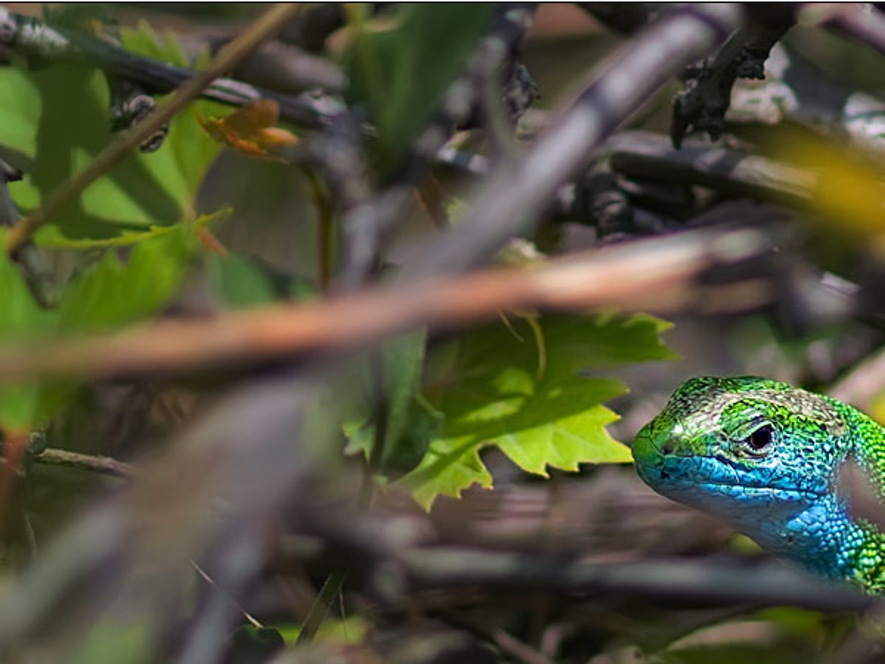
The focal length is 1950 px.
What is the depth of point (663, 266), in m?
0.154
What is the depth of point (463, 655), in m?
0.300
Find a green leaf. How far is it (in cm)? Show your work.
Pixel: (530, 397)
Endpoints: (403, 480), (665, 323)
Size in pixels = √((665 − 403)² + (480 − 323)²) = 305 px
Physical size ≈ 4.2 cm
Distance from the camera = focal length × physical size ÷ size in pixels = 1950 × 4.2 ÷ 305 = 26.9 cm
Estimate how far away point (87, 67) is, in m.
0.275
